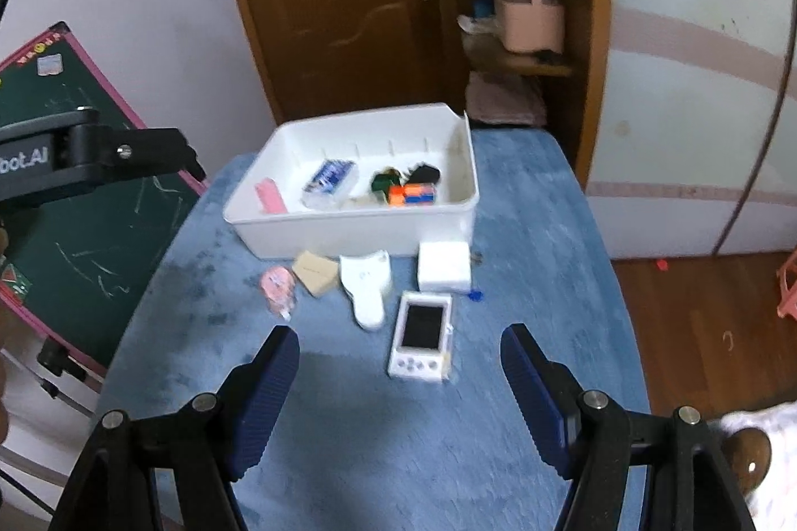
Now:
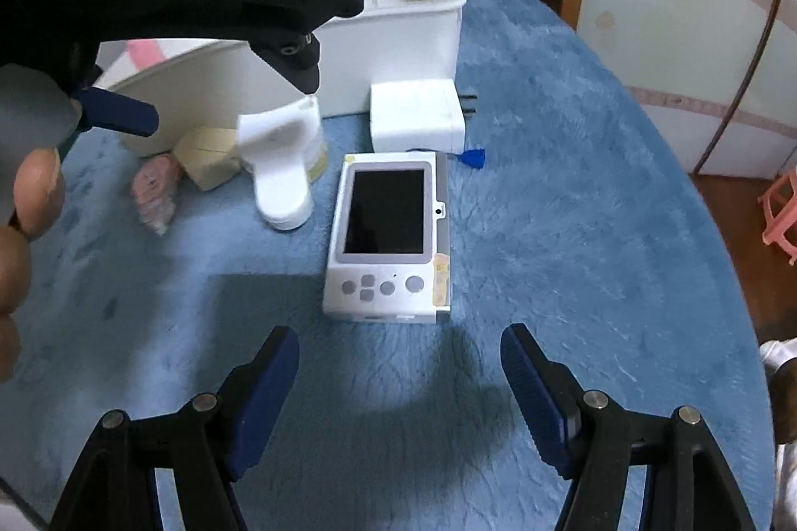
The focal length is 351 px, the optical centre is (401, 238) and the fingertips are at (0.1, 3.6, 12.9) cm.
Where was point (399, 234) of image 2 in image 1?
[428, 339]
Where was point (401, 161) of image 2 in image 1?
[432, 300]
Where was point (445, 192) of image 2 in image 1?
[454, 318]
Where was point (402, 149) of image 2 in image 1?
[434, 291]
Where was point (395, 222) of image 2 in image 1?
[426, 333]
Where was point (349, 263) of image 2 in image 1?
[402, 351]
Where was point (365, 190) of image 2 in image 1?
[413, 315]
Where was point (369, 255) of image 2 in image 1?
[412, 348]
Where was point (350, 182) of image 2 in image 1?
[406, 310]
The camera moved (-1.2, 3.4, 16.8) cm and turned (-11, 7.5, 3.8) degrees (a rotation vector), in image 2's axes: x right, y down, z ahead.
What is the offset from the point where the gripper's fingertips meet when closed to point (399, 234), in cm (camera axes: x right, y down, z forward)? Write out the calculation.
Match in image 1: (428, 339)
Lens distortion: too large to triangulate
Estimated depth: about 15.8 cm
Right of the camera = (x - centre x) * depth / focal length = (399 - 401) * 15.8 / 351 = -0.1 cm
Down from the camera = (y - centre y) * depth / focal length = (234 - 238) * 15.8 / 351 = -0.2 cm
Offset = (right, down, depth) - fingertips = (-0.1, -0.2, 15.8) - (0.1, 3.6, 12.9) = (-0.2, -3.8, 2.9) cm
Between the fingers? no
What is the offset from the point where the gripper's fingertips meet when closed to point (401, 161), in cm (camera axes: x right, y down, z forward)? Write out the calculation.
Match in image 1: (432, 300)
Lens distortion: small
Without the rotation = (432, 300) rotated by (11, -7.5, -3.8) degrees = (387, 231)
Disparity in y = 231 - 161 = 70 px
Pixels from centre = 231 - 238 = -7 px
Depth = (focal length * move down - pixels from centre * move ahead) / disparity = (351 * 3.4 - (-7) * 16.8) / 70 = (1193.4 - (-117.6)) / 70 = 1311 / 70 = 18.7 cm
Right of the camera = (x - centre x) * depth / focal length = (401 - 401) * 18.7 / 351 = 0.0 cm
Down from the camera = (y - centre y) * depth / focal length = (161 - 238) * 18.7 / 351 = -4.1 cm
Offset = (right, down, depth) - fingertips = (0.0, -4.1, 18.7) - (0.1, 3.6, 12.9) = (-0.1, -7.7, 5.8) cm
Between the fingers? no
